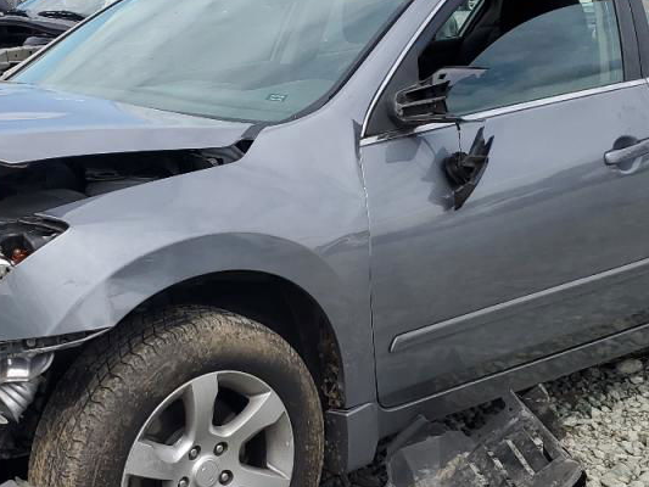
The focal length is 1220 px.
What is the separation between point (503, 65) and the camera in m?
3.79

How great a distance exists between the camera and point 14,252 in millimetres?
2956

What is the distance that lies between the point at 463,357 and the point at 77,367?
1.22 meters

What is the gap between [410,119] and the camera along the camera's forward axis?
134 inches

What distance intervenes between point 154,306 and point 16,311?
390mm

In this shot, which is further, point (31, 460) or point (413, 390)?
point (413, 390)

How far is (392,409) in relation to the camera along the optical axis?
3.45m

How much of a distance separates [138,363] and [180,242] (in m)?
0.30

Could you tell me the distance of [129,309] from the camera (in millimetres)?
2793

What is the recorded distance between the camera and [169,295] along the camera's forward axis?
3031 mm

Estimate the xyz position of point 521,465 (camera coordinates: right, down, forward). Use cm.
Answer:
(59, 66, 364)

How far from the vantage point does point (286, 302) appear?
328cm

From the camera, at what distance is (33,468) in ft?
9.22

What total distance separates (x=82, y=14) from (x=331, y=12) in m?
8.41

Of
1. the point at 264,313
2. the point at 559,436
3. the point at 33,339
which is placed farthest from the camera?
the point at 559,436

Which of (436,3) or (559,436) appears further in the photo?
(559,436)

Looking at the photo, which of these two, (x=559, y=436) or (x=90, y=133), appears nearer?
(x=90, y=133)

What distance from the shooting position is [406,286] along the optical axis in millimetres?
3350

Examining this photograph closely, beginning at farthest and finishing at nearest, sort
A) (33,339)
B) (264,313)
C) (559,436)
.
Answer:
1. (559,436)
2. (264,313)
3. (33,339)

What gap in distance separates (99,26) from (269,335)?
73.8 inches

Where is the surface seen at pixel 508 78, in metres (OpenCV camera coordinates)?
(0.57, -0.51, 3.76)

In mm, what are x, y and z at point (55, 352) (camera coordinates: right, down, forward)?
(-626, 253, 2813)

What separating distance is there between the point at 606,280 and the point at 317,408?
4.05 ft
